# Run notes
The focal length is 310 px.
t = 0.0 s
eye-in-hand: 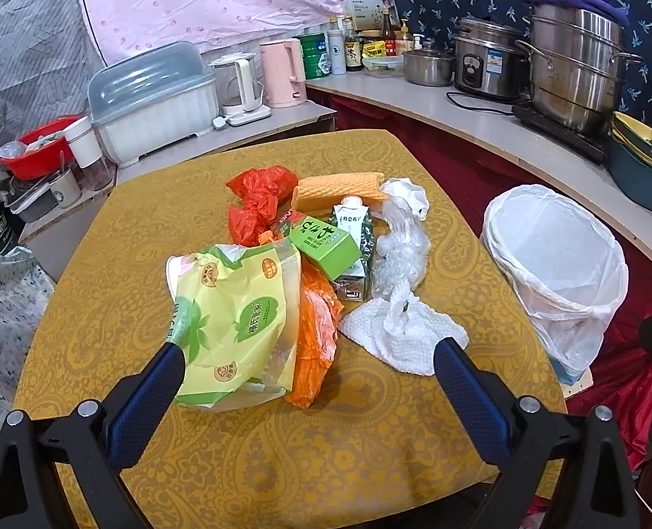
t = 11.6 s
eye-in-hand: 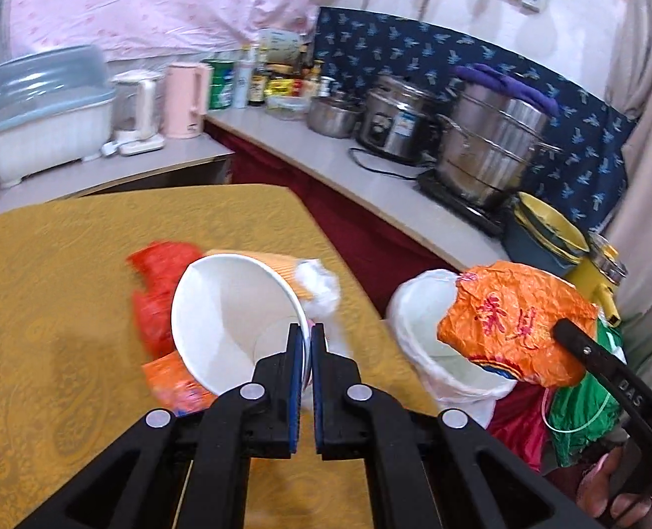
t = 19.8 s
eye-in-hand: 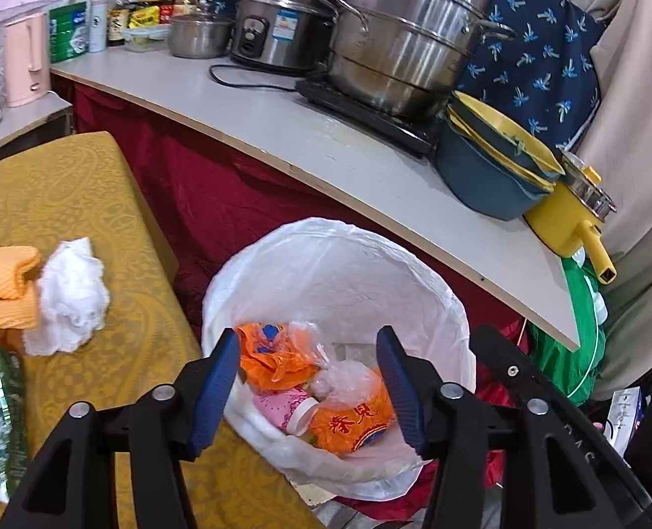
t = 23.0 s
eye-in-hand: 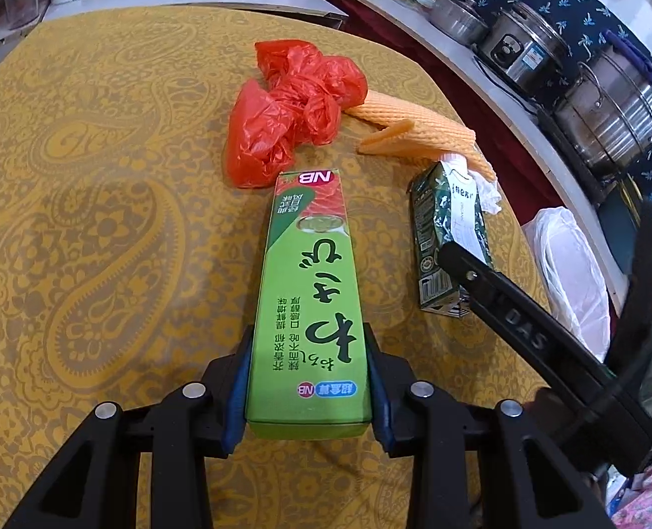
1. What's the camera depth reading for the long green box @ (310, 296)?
Depth: 5 inches.
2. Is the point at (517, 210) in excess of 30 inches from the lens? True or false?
false
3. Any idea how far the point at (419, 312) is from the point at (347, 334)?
Roughly 5 inches in a straight line.
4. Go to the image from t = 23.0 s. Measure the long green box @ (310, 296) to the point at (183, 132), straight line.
7 inches
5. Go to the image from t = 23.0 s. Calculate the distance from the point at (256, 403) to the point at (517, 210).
approx 28 inches
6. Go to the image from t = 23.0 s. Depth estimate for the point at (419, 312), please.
Its depth is about 8 inches.
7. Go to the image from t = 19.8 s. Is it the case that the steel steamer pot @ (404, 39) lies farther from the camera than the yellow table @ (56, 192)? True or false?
true
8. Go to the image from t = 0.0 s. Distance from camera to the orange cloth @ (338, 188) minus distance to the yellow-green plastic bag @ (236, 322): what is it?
The orange cloth @ (338, 188) sits 5 inches further back.
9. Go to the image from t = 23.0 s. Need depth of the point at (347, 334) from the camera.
Roughly 4 inches from the viewpoint.
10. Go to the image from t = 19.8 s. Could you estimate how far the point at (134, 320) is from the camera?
It's 8 inches away.
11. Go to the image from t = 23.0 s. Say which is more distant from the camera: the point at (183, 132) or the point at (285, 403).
The point at (183, 132) sits farther back.
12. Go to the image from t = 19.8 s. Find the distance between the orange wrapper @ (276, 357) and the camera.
The depth is 13 inches.
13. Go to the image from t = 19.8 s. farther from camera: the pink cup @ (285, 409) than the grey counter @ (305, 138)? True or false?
false
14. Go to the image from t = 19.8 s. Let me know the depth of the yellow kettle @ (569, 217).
It's roughly 17 inches from the lens.
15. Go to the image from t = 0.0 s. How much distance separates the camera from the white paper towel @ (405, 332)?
That's 11 inches.
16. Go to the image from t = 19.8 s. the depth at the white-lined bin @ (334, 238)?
It's 13 inches away.
